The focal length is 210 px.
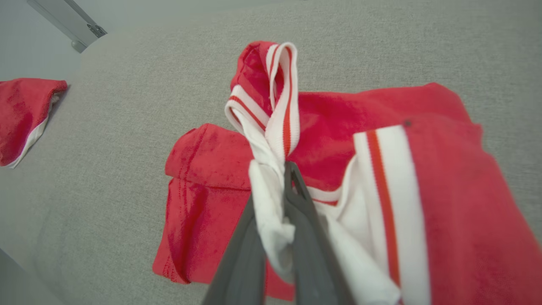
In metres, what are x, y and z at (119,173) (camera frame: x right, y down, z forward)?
(-0.182, 0.025, 0.249)

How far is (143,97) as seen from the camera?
0.965 feet

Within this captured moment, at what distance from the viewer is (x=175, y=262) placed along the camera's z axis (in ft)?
0.558

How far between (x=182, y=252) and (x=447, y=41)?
32.3 centimetres

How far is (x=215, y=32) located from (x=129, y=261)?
32.4cm

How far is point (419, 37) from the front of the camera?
8.53 inches

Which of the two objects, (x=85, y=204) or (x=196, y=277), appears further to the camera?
(x=85, y=204)

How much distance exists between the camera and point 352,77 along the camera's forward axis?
8.38 inches

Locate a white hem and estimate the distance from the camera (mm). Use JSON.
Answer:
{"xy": [37, 133], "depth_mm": 348}

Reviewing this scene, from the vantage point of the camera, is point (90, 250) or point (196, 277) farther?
point (90, 250)

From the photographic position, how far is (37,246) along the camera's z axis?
263mm

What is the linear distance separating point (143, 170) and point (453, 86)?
1.066 feet

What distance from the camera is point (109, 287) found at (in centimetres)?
20.7

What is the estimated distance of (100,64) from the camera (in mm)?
393

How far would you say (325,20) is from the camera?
0.269m

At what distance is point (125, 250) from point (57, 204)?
15.4 centimetres

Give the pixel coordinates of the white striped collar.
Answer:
[271,139]

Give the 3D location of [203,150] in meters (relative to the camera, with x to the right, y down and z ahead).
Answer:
(-0.058, -0.002, 0.182)

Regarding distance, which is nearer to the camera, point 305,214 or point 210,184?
point 305,214
